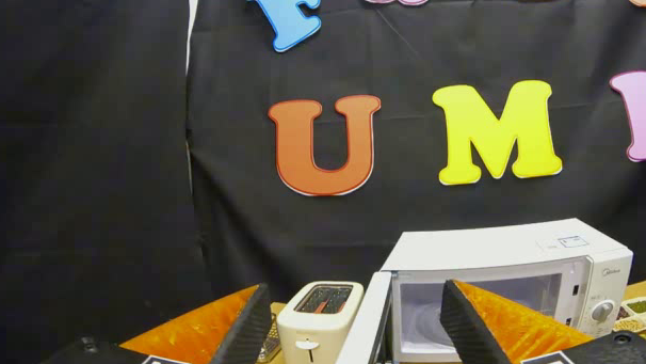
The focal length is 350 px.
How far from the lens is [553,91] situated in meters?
0.728

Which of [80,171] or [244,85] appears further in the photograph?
[244,85]

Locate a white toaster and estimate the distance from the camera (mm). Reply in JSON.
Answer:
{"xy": [319, 329], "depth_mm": 464}

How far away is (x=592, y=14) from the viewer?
0.649m

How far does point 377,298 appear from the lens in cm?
41.1

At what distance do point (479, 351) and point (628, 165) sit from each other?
0.930 meters

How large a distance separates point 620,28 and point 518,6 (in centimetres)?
34.7

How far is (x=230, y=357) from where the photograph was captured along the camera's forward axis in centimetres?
9.7

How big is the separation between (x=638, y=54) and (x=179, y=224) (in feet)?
4.740

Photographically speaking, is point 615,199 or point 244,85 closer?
point 615,199

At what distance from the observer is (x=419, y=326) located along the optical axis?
468mm

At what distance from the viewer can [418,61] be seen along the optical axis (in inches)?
32.79

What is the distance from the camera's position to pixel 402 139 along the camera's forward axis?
84.5cm

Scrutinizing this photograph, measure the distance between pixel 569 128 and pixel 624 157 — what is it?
0.191 meters

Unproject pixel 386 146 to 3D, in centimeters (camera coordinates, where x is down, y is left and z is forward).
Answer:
(-10.1, -16.2, 85.4)

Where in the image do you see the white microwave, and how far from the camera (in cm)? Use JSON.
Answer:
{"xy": [525, 264], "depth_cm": 40.5}

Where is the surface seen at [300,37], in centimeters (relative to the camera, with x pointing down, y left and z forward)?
(-46.9, 7.5, 90.7)

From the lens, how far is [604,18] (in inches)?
24.82
